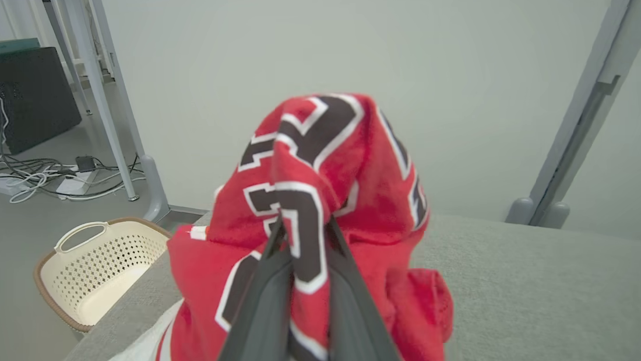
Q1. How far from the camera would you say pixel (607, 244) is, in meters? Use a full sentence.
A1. From the lens, pixel (607, 244) is about 0.309 meters away.

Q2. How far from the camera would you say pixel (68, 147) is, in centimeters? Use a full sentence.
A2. The camera is separated from pixel (68, 147) by 150.5 centimeters.

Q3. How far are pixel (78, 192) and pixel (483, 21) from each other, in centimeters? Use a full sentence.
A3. Taking depth into account, pixel (78, 192) and pixel (483, 21) are 137.8 centimeters apart.

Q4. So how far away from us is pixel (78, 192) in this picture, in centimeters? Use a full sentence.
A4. Looking through the camera, pixel (78, 192) is about 105.9 centimeters away.

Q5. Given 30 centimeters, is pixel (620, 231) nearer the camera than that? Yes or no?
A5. No

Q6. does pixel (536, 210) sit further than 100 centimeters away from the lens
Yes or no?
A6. No

